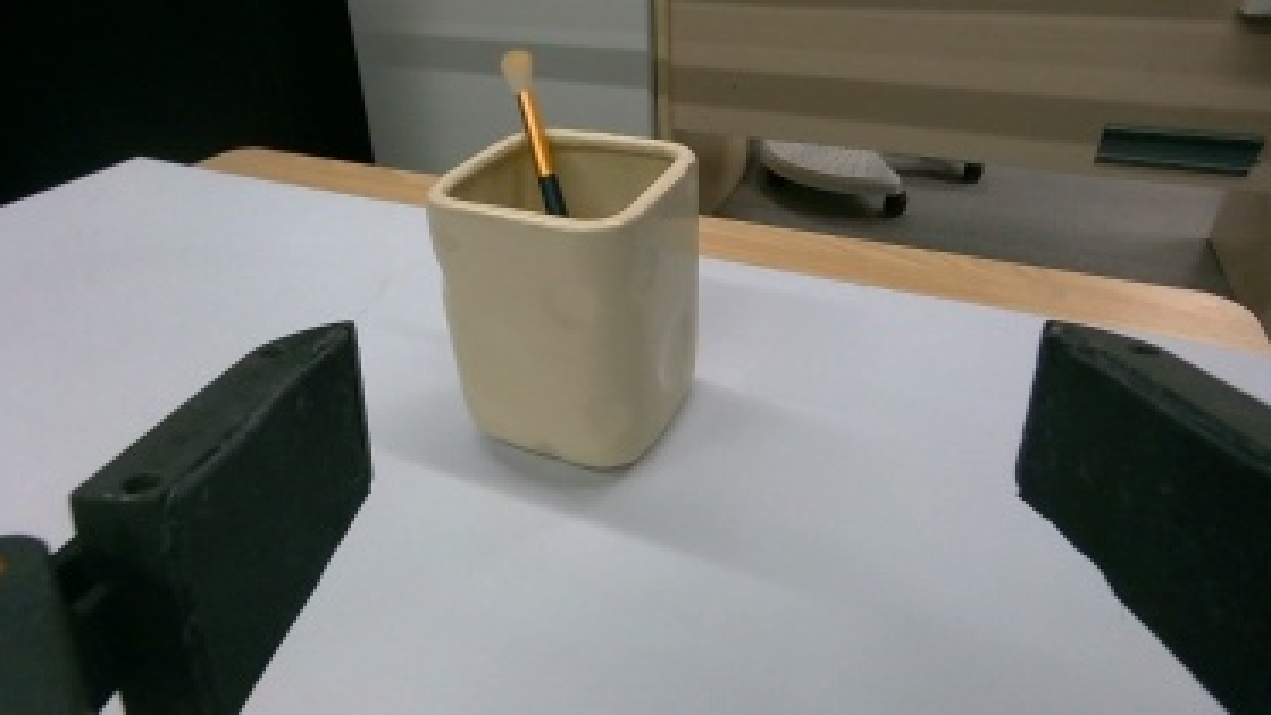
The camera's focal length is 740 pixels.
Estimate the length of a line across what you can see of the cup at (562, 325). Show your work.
Physical size: about 12.9 cm
Opposite edges: (562, 131), (562, 457)
Size in pixels = 457 - 131 = 326 px
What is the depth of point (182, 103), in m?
1.45
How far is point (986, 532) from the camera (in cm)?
25.0
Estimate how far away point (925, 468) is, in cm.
27.9
